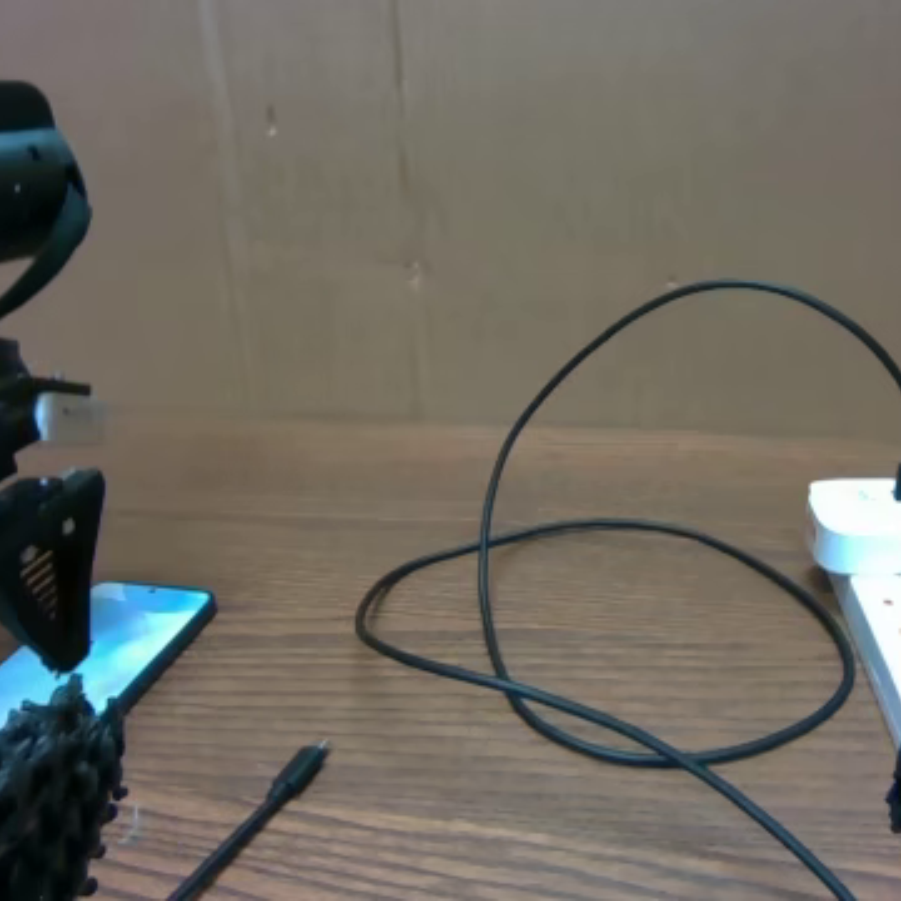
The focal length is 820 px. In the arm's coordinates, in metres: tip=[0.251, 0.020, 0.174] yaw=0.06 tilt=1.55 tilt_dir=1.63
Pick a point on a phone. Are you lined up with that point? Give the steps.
Phone: pixel (146, 616)
Where the gripper would land, going straight down: below the image
Offset right in the image: about -0.197 m
Offset up in the image: about 0.260 m
Image right, in the arm's axes = (cos(yaw), sin(yaw)) = (cos(0.06), sin(0.06)) = (0.998, 0.060)
Image up, in the arm's axes = (-sin(yaw), cos(yaw)) = (-0.060, 0.998)
Move = offset right * image right + offset up * image up = -0.197 * (0.998, 0.060) + 0.260 * (-0.060, 0.998) = (-0.212, 0.248) m
New position = tip + move = (0.251, 0.020) + (-0.212, 0.248) = (0.039, 0.268) m
Distance to move = sqrt((-0.212)^2 + 0.248^2) = 0.326 m
Lined up (within 0.02 m)? 0.326 >= 0.02, so no
